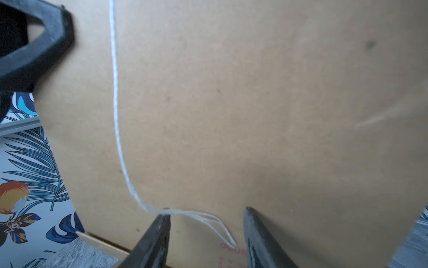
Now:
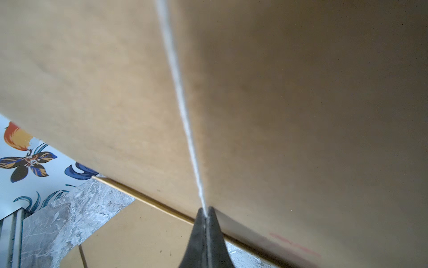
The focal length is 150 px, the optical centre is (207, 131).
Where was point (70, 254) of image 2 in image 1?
out of view
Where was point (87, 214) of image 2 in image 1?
out of view
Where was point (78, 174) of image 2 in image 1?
[60, 237]
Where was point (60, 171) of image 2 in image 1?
[40, 235]
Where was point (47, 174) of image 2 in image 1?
[26, 240]
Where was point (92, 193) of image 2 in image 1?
[73, 258]
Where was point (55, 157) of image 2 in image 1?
[39, 218]
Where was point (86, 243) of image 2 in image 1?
out of view
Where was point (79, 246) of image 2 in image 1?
out of view
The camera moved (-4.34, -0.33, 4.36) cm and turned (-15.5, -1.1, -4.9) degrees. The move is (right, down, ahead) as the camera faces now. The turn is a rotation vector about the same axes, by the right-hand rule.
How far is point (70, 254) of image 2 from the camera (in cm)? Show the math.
Match in image 1: out of view, so can't triangulate
Depth by eye ≈ 34.7 cm
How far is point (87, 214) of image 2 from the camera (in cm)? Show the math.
Match in image 1: out of view, so can't triangulate
Depth by eye ≈ 43.6 cm
